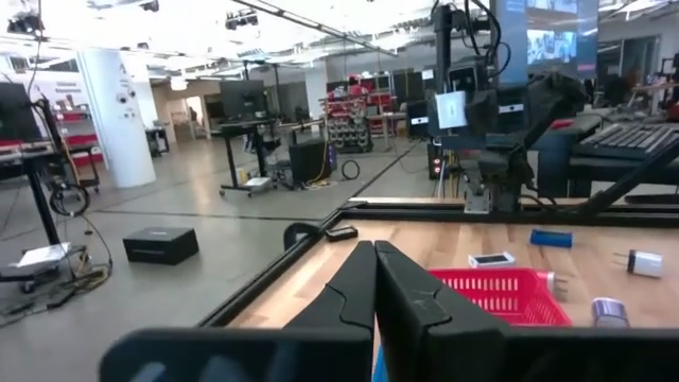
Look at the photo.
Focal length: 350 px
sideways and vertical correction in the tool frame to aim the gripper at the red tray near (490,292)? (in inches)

right 6.7 in, down 7.9 in

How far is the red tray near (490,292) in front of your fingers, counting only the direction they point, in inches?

10.1 in

